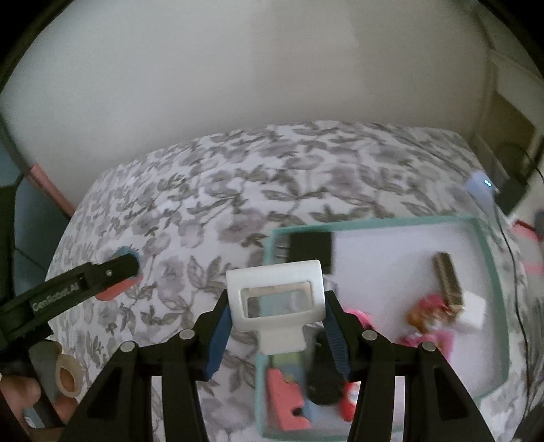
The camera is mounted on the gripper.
(1) I'd like the distance from the camera to the spot at <379, 302>.
A: 93 millimeters
B: 200 millimeters
Solution: B
(2) How far from the camera would you say the spot at <282, 375> is?
A: 67 millimeters
B: 106 millimeters
C: 267 millimeters
D: 169 millimeters
Solution: D
(3) Roughly how far is the spot at <300, 128> from the spot at <345, 90> in the actual scene?
A: 274 millimeters
B: 149 millimeters
Solution: B
(4) depth check: the spot at <393, 151> beyond the spot at <345, 90>?
A: Yes
B: No
Solution: B
